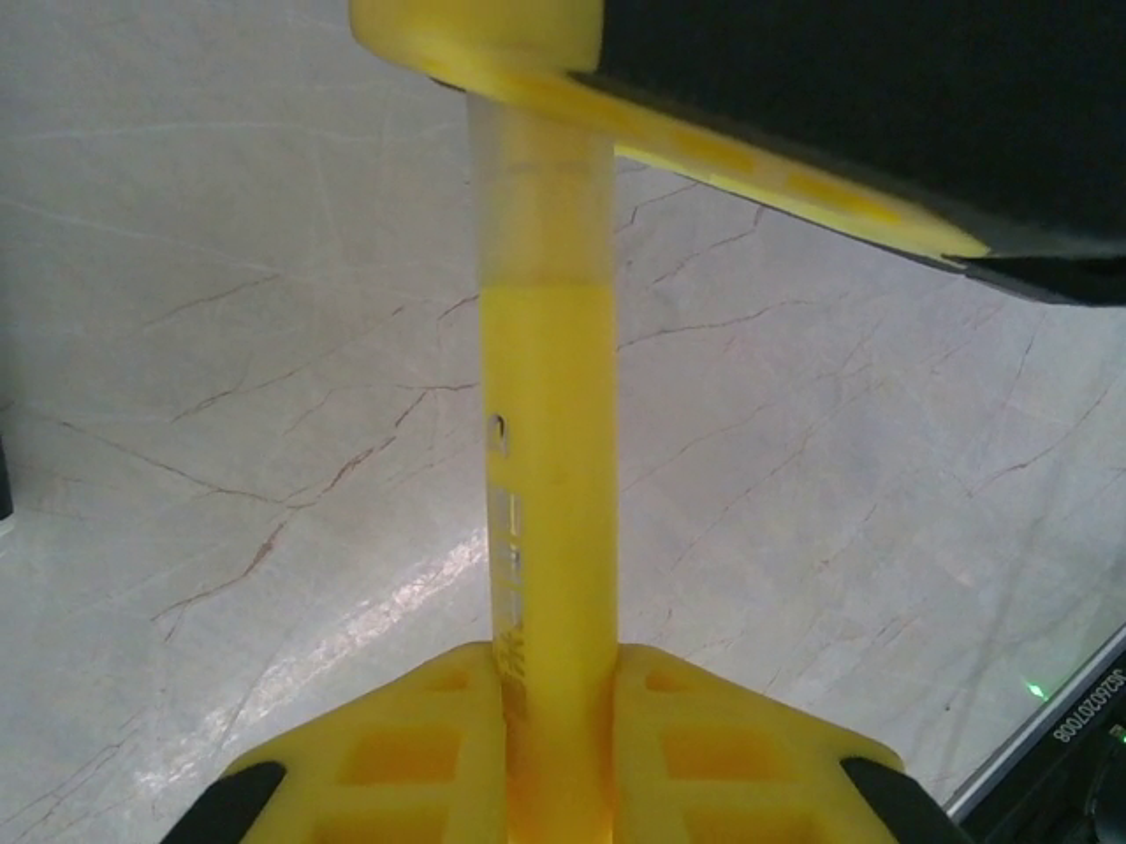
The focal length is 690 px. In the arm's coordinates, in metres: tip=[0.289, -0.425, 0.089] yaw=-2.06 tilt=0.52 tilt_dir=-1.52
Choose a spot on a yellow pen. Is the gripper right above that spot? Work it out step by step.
Yellow pen: pixel (549, 530)
Where the gripper would land: (422, 534)
Offset right in the image ~ -0.006 m, after correcting for the viewing angle (in raw pixels, the point is right of the landing spot)
Offset up in the image ~ 0.026 m
Image right, in the arm's axes = (cos(yaw), sin(yaw)) = (cos(-2.06), sin(-2.06)) = (-0.470, -0.883)
Image up, in the arm's axes = (-sin(yaw), cos(yaw)) = (0.883, -0.470)
Move = offset right * image right + offset up * image up = -0.006 * (-0.470, -0.883) + 0.026 * (0.883, -0.470) = (0.026, -0.007) m
Target = tip + move = (0.289, -0.425) + (0.026, -0.007) = (0.315, -0.432) m
Distance to move = sqrt(0.026**2 + (-0.007)**2) = 0.027 m
Lined up (within 0.02 m)? 0.027 >= 0.02, so no
